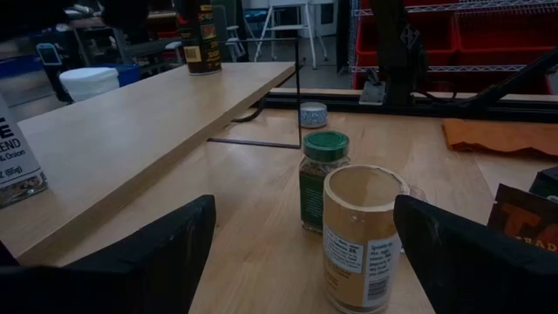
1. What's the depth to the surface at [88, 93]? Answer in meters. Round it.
2.21 m
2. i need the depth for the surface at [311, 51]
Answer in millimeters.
4229 mm
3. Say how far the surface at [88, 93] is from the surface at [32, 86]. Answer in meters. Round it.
1.60 m
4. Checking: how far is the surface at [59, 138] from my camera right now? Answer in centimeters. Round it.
23 cm
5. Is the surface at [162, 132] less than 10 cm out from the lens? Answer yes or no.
No
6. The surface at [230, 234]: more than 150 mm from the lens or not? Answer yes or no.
Yes
